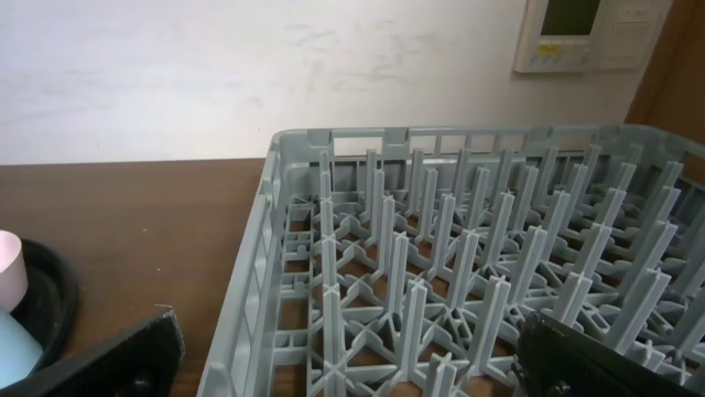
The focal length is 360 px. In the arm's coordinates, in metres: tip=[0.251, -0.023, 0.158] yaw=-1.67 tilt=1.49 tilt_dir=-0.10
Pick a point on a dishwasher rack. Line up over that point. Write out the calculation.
Dishwasher rack: pixel (329, 143)
Going straight down, the gripper lands: below the picture
Gap right in the picture ≈ -0.025 m
Gap up in the picture ≈ 0.347 m
Picture right, in the arm's axes = (cos(yaw), sin(yaw)) = (cos(-1.67), sin(-1.67)) = (-0.099, -0.995)
Picture up, in the arm's axes = (-sin(yaw), cos(yaw)) = (0.995, -0.099)
Move = gap right × picture right + gap up × picture up = -0.025 × (-0.099, -0.995) + 0.347 × (0.995, -0.099) = (0.348, -0.009) m
Target = tip + move = (0.251, -0.023) + (0.348, -0.009) = (0.599, -0.032) m
Length of the move = √(0.348² + (-0.009)²) = 0.348 m
Lined up before moving (within 0.02 m)? 0.348 ≥ 0.02, so no
